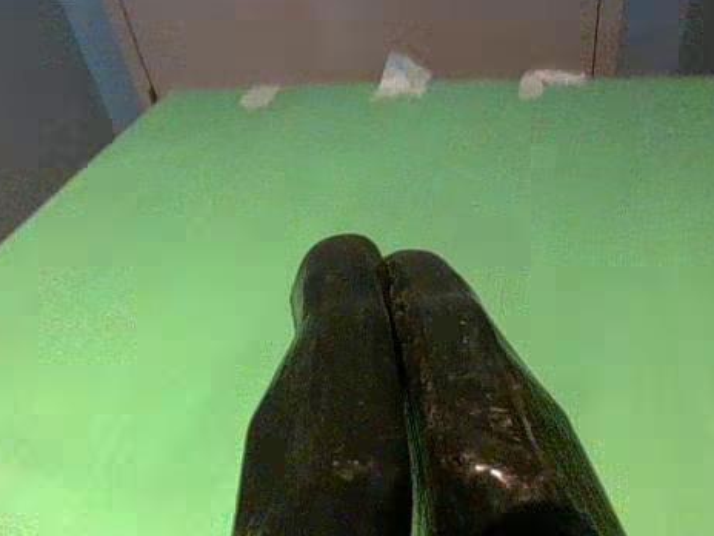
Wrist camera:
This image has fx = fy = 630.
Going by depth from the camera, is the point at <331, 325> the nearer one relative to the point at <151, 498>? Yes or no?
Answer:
yes
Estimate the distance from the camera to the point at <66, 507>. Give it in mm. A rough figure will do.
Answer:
roughly 274 mm
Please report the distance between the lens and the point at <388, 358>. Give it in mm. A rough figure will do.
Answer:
roughly 69 mm
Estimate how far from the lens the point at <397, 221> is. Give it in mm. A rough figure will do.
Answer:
roughly 400 mm
